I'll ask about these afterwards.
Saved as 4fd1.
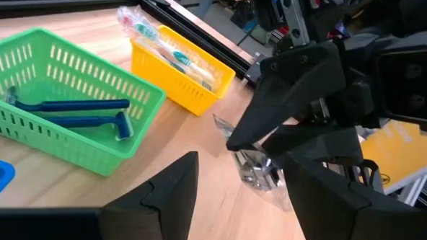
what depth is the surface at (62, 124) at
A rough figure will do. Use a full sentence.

Relative to the camera, the surface at (62, 124) sits at a depth of 238 mm.

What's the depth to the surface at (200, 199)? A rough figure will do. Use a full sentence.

The surface at (200, 199) has a depth from the camera of 270 mm.

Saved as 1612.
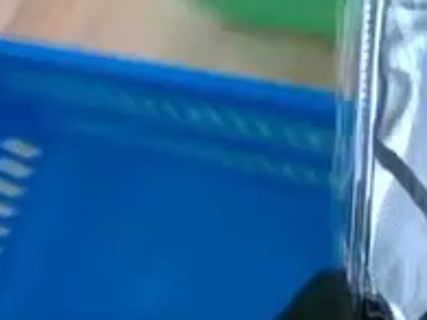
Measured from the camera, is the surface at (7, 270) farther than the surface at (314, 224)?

yes

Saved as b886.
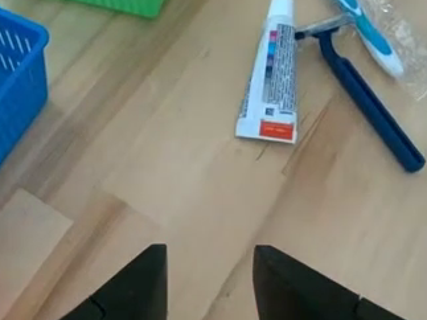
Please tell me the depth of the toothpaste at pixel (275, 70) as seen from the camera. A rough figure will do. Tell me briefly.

The depth of the toothpaste at pixel (275, 70) is 278 mm.

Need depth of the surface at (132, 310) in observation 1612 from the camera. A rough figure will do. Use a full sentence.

The camera's distance to the surface at (132, 310) in observation 1612 comes out to 226 mm.

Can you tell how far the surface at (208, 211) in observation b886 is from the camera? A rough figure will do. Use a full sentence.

The surface at (208, 211) in observation b886 is at a depth of 251 mm.

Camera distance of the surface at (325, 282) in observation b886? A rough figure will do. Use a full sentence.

The camera's distance to the surface at (325, 282) in observation b886 comes out to 82 mm.

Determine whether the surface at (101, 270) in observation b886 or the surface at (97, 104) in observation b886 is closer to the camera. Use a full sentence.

For the surface at (101, 270) in observation b886 versus the surface at (97, 104) in observation b886, closer to the camera is the surface at (101, 270) in observation b886.

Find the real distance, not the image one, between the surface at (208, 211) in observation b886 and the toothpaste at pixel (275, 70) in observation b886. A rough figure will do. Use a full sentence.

distance from the surface at (208, 211) in observation b886 to the toothpaste at pixel (275, 70) in observation b886 is roughly 100 mm

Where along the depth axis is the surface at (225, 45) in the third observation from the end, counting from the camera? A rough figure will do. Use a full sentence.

From where the picture was taken, the surface at (225, 45) in the third observation from the end is about 598 mm away.

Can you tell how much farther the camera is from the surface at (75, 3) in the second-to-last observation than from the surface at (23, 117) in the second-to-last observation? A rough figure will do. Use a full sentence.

Behind the surface at (23, 117) in the second-to-last observation, at a greater camera distance, sits the surface at (75, 3) in the second-to-last observation, by 47 mm.

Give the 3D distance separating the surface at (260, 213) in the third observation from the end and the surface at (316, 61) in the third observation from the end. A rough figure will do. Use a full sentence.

The vector from the surface at (260, 213) in the third observation from the end to the surface at (316, 61) in the third observation from the end has a length of 223 mm.

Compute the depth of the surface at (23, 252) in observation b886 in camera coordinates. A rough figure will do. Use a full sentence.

The depth of the surface at (23, 252) in observation b886 is 233 mm.

